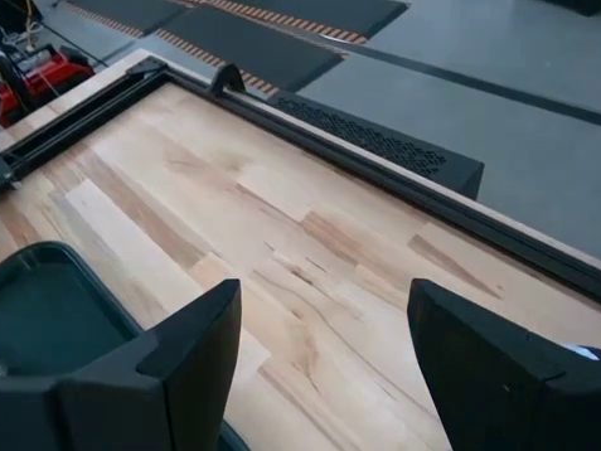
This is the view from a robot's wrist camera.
the surface at 234,297 z distance from camera (millimetres) = 95
the surface at 240,197 observed depth (millimetres) = 547
the surface at 342,63 camera range (millimetres) = 2573
